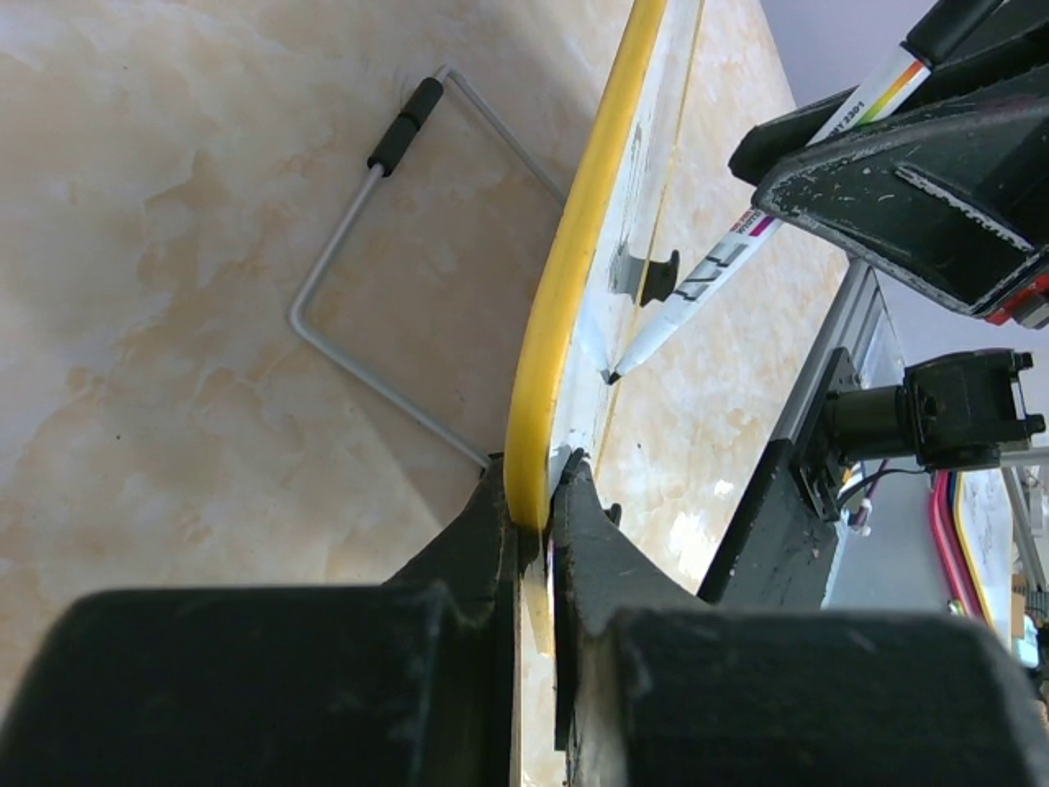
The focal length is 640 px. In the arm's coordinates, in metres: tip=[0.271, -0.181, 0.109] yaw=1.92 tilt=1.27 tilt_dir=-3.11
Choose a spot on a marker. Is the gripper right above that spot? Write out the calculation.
Marker: at (712, 271)
Spot straight below the gripper: (331, 505)
Error right in the image ≈ 0.061 m
Error up in the image ≈ 0.067 m
Image right, in the arm's axes = (cos(yaw), sin(yaw)) = (cos(1.92), sin(1.92)) = (-0.342, 0.940)
Image up, in the arm's axes = (-sin(yaw), cos(yaw)) = (-0.940, -0.342)
Move = error right · image right + error up · image up = 0.061 · (-0.342, 0.940) + 0.067 · (-0.940, -0.342) = (-0.084, 0.034) m
Target = tip + move = (0.271, -0.181) + (-0.084, 0.034) = (0.187, -0.147) m
Distance to move = √((-0.084)² + 0.034²) = 0.091 m
Lined up (within 0.02 m)? 0.091 ≥ 0.02, so no
